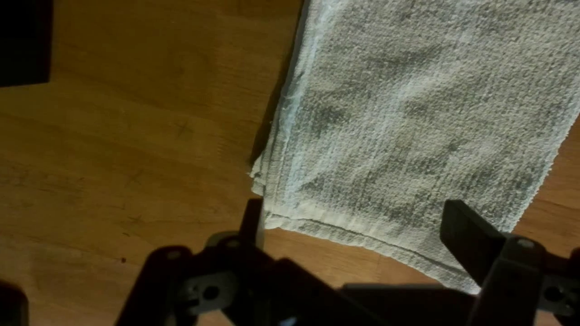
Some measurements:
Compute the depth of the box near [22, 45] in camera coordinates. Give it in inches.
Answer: 9.0
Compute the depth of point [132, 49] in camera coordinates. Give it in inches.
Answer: 9.8
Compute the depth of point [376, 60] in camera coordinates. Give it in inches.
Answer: 8.8
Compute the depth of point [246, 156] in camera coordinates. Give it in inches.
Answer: 10.5
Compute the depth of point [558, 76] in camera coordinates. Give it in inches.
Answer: 8.5
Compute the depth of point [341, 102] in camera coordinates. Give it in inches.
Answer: 9.2
